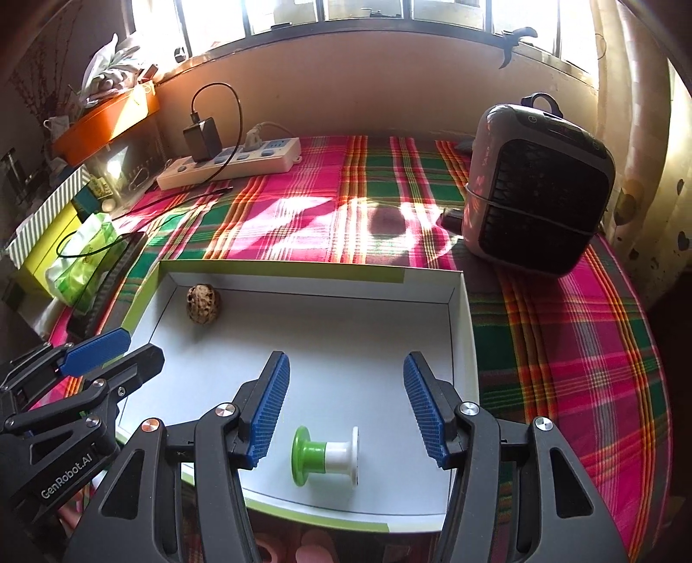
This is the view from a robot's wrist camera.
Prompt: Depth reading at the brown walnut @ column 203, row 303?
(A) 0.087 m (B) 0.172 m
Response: B

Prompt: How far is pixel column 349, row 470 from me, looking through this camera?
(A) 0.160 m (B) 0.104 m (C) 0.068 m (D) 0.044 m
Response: B

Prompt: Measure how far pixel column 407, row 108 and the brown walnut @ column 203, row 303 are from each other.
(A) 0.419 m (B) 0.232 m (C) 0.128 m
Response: A

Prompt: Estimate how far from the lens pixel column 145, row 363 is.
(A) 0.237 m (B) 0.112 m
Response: B

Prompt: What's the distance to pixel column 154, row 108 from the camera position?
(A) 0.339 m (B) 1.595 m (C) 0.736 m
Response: A

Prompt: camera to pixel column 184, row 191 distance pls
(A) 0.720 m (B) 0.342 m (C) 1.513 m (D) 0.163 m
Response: B

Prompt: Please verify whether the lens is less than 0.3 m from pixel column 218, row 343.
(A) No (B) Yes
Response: B

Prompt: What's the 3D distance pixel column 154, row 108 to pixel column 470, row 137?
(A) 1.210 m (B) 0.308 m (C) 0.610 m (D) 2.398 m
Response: C

